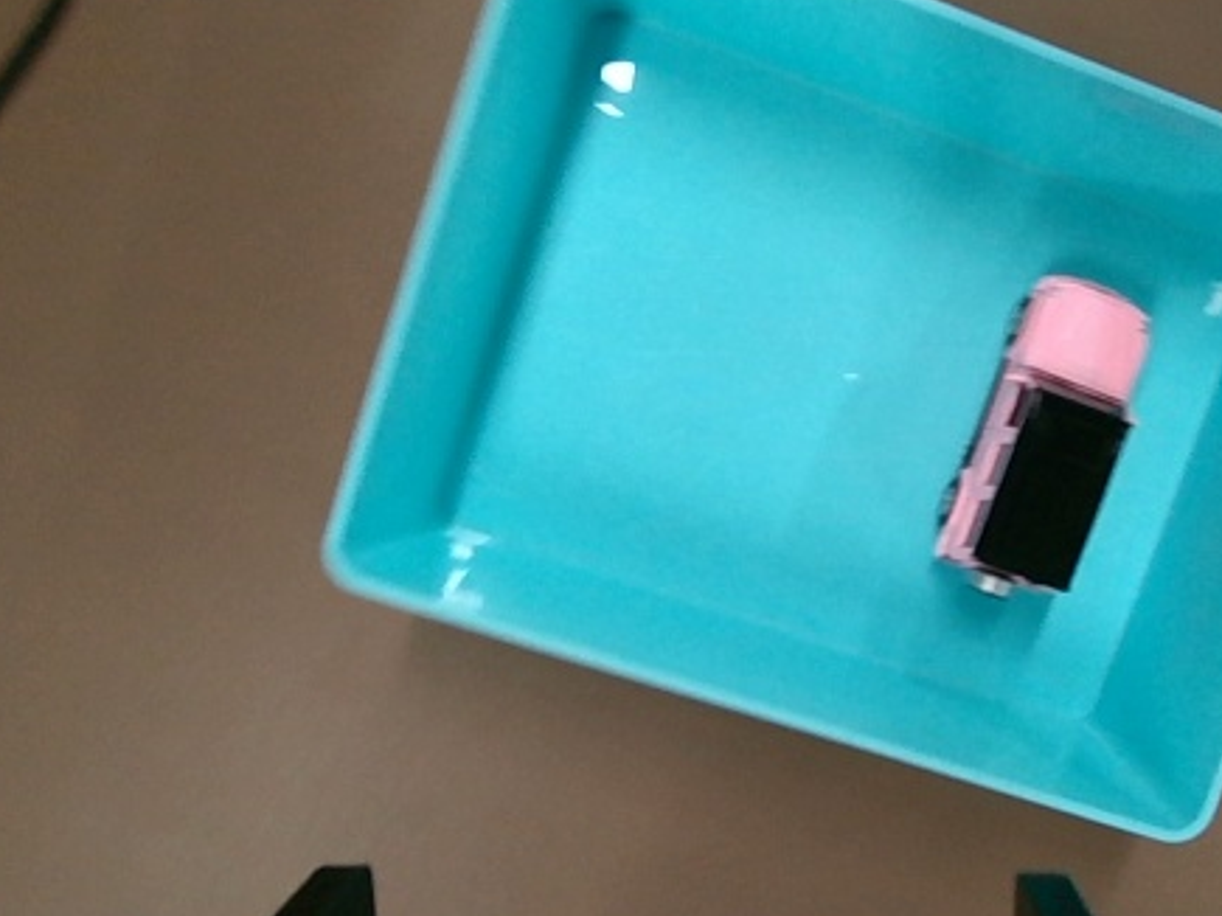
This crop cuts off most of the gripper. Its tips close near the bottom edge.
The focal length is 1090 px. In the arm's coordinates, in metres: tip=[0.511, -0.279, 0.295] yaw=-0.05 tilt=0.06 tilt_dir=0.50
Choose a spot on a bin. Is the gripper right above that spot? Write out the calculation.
Bin: at (431, 383)
Spot straight below the gripper: (711, 580)
Gap right in the image: about -0.099 m
Gap up in the image: about 0.084 m
Image right, in the arm's axes = (cos(yaw), sin(yaw)) = (cos(-0.05), sin(-0.05)) = (0.999, -0.050)
Image up, in the arm's axes = (-sin(yaw), cos(yaw)) = (0.050, 0.999)
Move = gap right * image right + gap up * image up = -0.099 * (0.999, -0.050) + 0.084 * (0.050, 0.999) = (-0.095, 0.089) m
New position = tip + move = (0.511, -0.279) + (-0.095, 0.089) = (0.416, -0.190) m
Length of the move = sqrt((-0.095)^2 + 0.089^2) = 0.130 m
Lined up (within 0.02 m)? 0.130 >= 0.02, so no
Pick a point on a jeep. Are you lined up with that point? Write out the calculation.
Jeep: at (1049, 476)
Spot straight below the gripper: (711, 580)
Gap right in the image: about 0.133 m
Gap up in the image: about 0.045 m
Image right, in the arm's axes = (cos(yaw), sin(yaw)) = (cos(-0.05), sin(-0.05)) = (0.999, -0.050)
Image up, in the arm's axes = (-sin(yaw), cos(yaw)) = (0.050, 0.999)
Move = gap right * image right + gap up * image up = 0.133 * (0.999, -0.050) + 0.045 * (0.050, 0.999) = (0.135, 0.038) m
New position = tip + move = (0.511, -0.279) + (0.135, 0.038) = (0.646, -0.241) m
Length of the move = sqrt(0.135^2 + 0.038^2) = 0.140 m
Lined up (within 0.02 m)? 0.140 >= 0.02, so no
